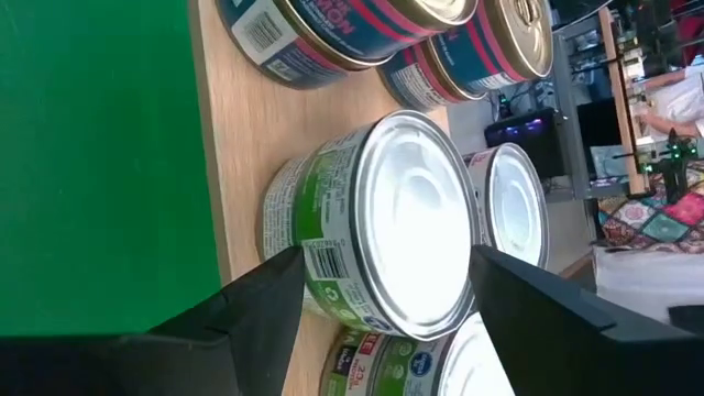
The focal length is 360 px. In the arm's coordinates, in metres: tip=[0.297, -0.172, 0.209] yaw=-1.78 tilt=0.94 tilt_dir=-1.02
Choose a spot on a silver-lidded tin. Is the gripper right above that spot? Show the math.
Silver-lidded tin: at (502, 169)
Where the gripper would land: (375, 261)
Offset right in the image: about 0.102 m
Offset up in the image: about 0.053 m
Image right, in the arm's axes = (cos(yaw), sin(yaw)) = (cos(-1.78), sin(-1.78)) = (-0.208, -0.978)
Image up, in the arm's axes = (-sin(yaw), cos(yaw)) = (0.978, -0.208)
Move = offset right * image right + offset up * image up = 0.102 * (-0.208, -0.978) + 0.053 * (0.978, -0.208) = (0.031, -0.111) m
Target = tip + move = (0.297, -0.172) + (0.031, -0.111) = (0.328, -0.283) m
Length of the move = sqrt(0.031^2 + (-0.111)^2) = 0.115 m
Lined up (within 0.02 m)? 0.115 >= 0.02, so no
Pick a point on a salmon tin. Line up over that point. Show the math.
Salmon tin: at (495, 51)
Where the gripper would land: (375, 261)
Offset right in the image: about 0.076 m
Offset up in the image: about 0.108 m
Image right, in the arm's axes = (cos(yaw), sin(yaw)) = (cos(-1.78), sin(-1.78)) = (-0.208, -0.978)
Image up, in the arm's axes = (-sin(yaw), cos(yaw)) = (0.978, -0.208)
Move = offset right * image right + offset up * image up = 0.076 * (-0.208, -0.978) + 0.108 * (0.978, -0.208) = (0.090, -0.097) m
Target = tip + move = (0.297, -0.172) + (0.090, -0.097) = (0.387, -0.269) m
Length of the move = sqrt(0.090^2 + (-0.097)^2) = 0.132 m
Lined up before moving (within 0.02 m)? 0.132 >= 0.02, so no
